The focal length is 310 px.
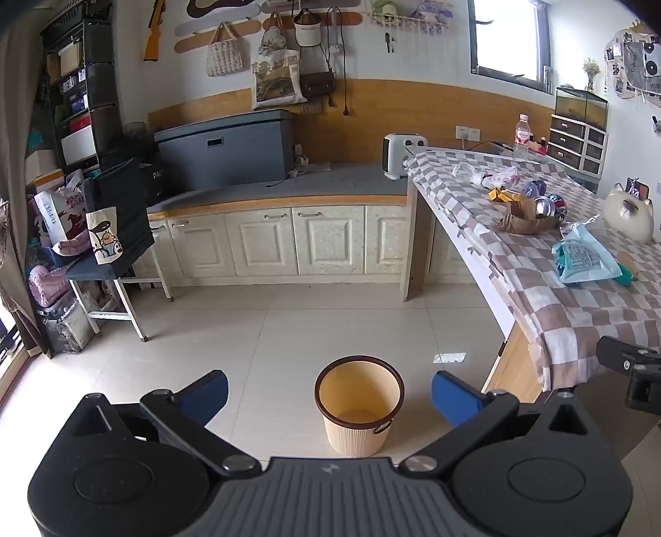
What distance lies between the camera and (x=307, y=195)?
1.340 meters

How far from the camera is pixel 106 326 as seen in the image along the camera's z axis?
4.788ft

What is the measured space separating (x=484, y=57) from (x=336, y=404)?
7.066ft

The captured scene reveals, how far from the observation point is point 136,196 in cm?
118.1

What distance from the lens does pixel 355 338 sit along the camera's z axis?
1.334m

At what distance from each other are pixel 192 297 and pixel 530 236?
1649mm

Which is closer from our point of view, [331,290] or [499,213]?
[499,213]

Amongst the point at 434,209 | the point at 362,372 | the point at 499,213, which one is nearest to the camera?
the point at 499,213

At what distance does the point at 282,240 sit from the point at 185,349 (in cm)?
71.4

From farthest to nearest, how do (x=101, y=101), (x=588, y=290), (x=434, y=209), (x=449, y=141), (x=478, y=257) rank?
(x=449, y=141) → (x=101, y=101) → (x=434, y=209) → (x=478, y=257) → (x=588, y=290)

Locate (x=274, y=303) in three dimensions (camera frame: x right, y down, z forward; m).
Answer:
(-0.284, 0.009, 1.561)

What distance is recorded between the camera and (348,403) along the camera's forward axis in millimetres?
1000

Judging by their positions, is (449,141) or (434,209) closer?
(434,209)

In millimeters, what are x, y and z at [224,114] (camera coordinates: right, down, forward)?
(-661, -1174, 1599)

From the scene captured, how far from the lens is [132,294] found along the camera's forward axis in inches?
67.20

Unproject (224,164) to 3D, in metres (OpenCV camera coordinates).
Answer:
(-0.556, -0.727, 1.456)

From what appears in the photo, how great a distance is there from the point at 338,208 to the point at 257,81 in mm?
941

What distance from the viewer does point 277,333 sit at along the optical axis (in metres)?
1.383

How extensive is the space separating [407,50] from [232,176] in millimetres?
1279

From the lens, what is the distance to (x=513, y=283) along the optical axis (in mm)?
355

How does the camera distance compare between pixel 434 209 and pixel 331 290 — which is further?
pixel 331 290

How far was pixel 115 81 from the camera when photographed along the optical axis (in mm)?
1154

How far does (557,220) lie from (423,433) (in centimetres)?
78.2
